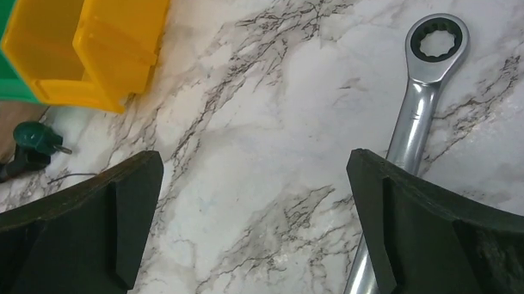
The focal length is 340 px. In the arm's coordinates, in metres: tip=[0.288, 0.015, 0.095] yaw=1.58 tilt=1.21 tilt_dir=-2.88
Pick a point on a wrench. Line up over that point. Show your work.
Wrench: at (430, 71)
Where the gripper would land: (328, 173)
Offset right in the image ~ 0.068 m
Offset up in the image ~ 0.050 m
Image right, in the arm's axes = (cos(yaw), sin(yaw)) = (cos(1.58), sin(1.58)) = (-0.009, 1.000)
Image up, in the arm's axes = (-sin(yaw), cos(yaw)) = (-1.000, -0.009)
Move = offset right * image right + offset up * image up = 0.068 * (-0.009, 1.000) + 0.050 * (-1.000, -0.009) = (-0.051, 0.068) m
Target = tip + move = (0.288, 0.015) + (-0.051, 0.068) = (0.237, 0.083) m
Length of the move = sqrt((-0.051)**2 + 0.068**2) = 0.085 m
Lined up to begin with (within 0.02 m)? 0.085 >= 0.02, so no
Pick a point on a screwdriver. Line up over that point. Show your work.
Screwdriver: at (36, 136)
Where the gripper would land: (328, 173)
Offset right in the image ~ -0.333 m
Offset up in the image ~ 0.057 m
Image right, in the arm's axes = (cos(yaw), sin(yaw)) = (cos(1.58), sin(1.58)) = (-0.009, 1.000)
Image up, in the arm's axes = (-sin(yaw), cos(yaw)) = (-1.000, -0.009)
Move = offset right * image right + offset up * image up = -0.333 * (-0.009, 1.000) + 0.057 * (-1.000, -0.009) = (-0.054, -0.334) m
Target = tip + move = (0.288, 0.015) + (-0.054, -0.334) = (0.234, -0.319) m
Length of the move = sqrt((-0.054)**2 + (-0.334)**2) = 0.338 m
Lined up to begin with (within 0.02 m)? 0.338 >= 0.02, so no
